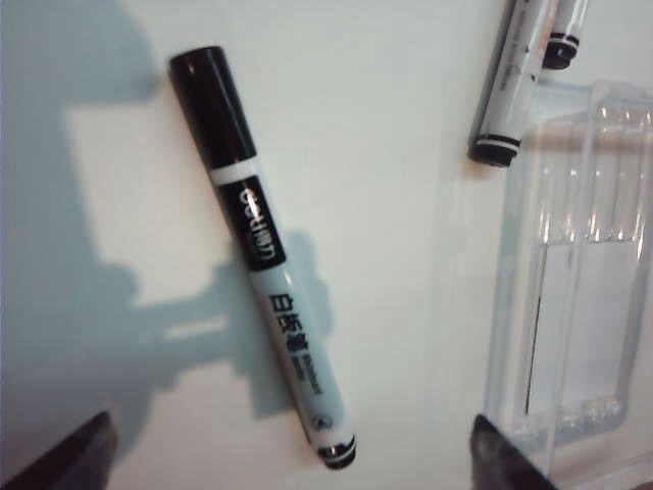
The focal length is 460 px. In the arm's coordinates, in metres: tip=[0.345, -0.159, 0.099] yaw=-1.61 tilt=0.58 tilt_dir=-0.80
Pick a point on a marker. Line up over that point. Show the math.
Marker: pixel (200, 76)
Where the gripper would land: (225, 339)
Offset right in the picture ≈ -0.010 m
Offset up in the picture ≈ 0.081 m
Picture right, in the arm's axes = (cos(yaw), sin(yaw)) = (cos(-1.61), sin(-1.61)) = (-0.039, -0.999)
Picture up, in the arm's axes = (-sin(yaw), cos(yaw)) = (0.999, -0.039)
Move = offset right · picture right + offset up · picture up = -0.010 · (-0.039, -0.999) + 0.081 · (0.999, -0.039) = (0.081, 0.007) m
New position = tip + move = (0.345, -0.159) + (0.081, 0.007) = (0.426, -0.152) m
Length of the move = √(0.081² + 0.007²) = 0.081 m
Lined up before the move (within 0.02 m)? 0.081 ≥ 0.02, so no
